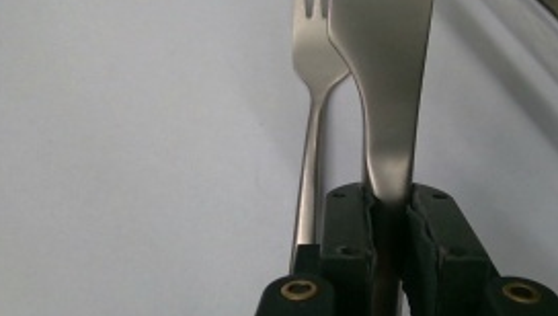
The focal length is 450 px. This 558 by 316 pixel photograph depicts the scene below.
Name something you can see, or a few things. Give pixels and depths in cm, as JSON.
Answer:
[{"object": "knife", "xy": [384, 54], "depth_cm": 8.6}, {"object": "fork", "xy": [310, 72], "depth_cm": 16.1}]

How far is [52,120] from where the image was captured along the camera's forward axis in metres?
0.181

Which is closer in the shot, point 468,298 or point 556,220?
point 468,298

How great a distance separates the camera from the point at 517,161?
14.0cm

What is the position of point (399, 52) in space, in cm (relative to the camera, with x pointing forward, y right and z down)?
(8.5, 2.3, -2.0)

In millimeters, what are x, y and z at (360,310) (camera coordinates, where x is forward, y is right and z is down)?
(71, 13, 25)

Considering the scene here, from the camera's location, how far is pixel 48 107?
0.183 meters

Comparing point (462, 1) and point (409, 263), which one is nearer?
point (409, 263)

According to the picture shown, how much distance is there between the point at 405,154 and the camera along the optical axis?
90 mm

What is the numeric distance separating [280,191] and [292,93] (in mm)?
35

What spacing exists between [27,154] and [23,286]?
4.8cm

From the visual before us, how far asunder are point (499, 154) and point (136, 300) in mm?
133

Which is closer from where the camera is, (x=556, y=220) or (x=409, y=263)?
(x=409, y=263)

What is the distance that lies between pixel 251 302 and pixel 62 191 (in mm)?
82

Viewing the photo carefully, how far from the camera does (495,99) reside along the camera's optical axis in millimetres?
145

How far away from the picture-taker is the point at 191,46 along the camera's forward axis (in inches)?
6.87

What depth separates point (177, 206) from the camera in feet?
0.532

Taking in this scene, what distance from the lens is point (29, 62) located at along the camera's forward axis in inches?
7.45
